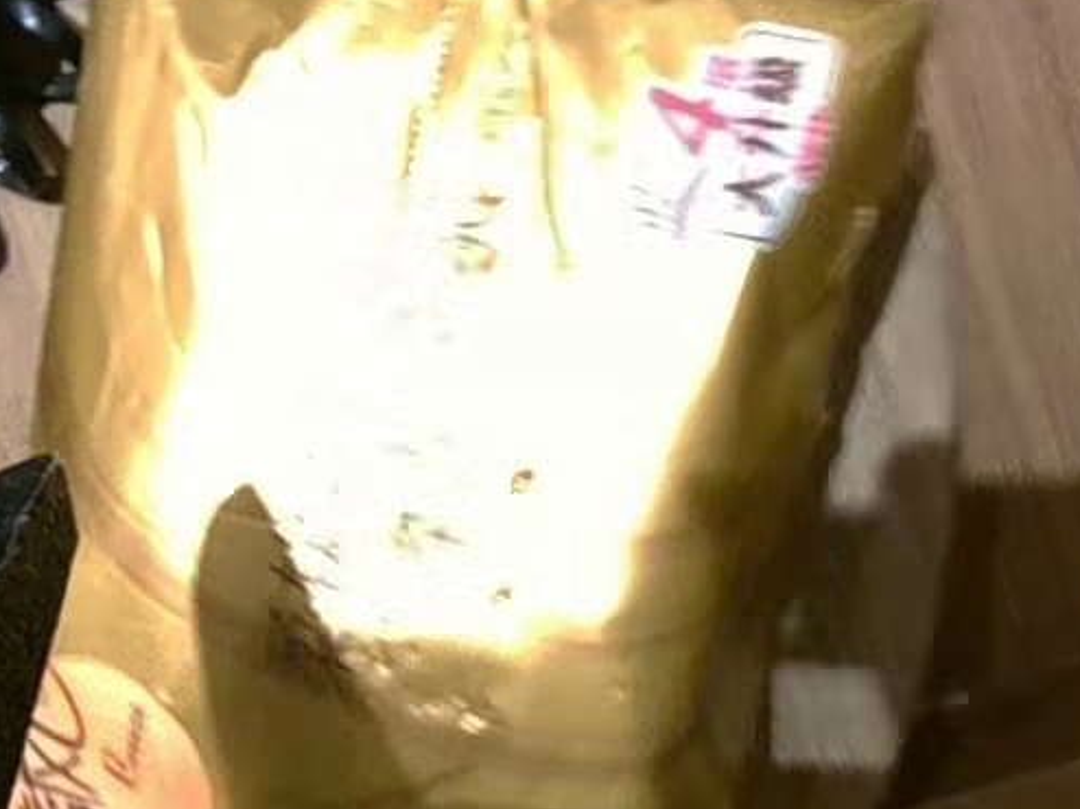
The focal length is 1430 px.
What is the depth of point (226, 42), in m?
0.160
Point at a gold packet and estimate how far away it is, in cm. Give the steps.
Location: (484, 149)
Opposite edges: (39, 406), (780, 544)
Span in the image = sqrt((780 - 39)^2 + (544 - 406)^2) = 754 px
Physical span: about 8.8 cm
Depth = focal length * physical span / span in the image = 1430 * 8.8 / 754 = 16.7 cm
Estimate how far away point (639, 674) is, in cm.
15.8
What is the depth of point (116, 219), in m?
0.164
